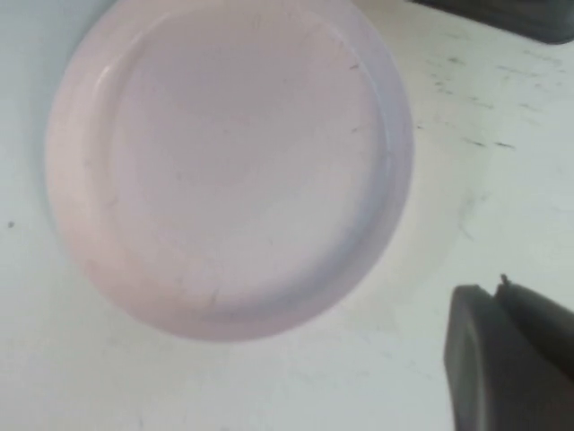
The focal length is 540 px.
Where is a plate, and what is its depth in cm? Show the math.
Pixel: (229, 166)
Endpoints: (46, 171), (411, 171)
Size in the image = 411 − 46 = 365 px
Actual size ≈ 19.9 cm
Distance from the camera = focal length × actual size / size in the image = 540 × 19.9 / 365 = 29.4 cm
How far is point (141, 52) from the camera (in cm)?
31.1
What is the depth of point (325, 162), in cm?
28.3
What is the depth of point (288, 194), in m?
0.29
